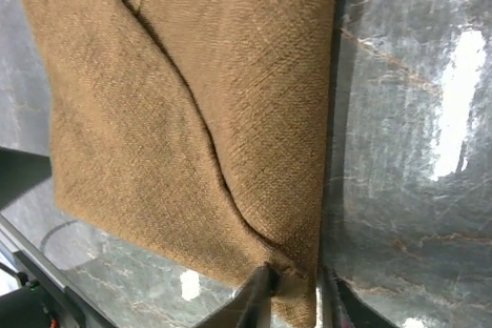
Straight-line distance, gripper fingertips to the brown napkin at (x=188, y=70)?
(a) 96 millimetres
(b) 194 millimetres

(a) 96 millimetres

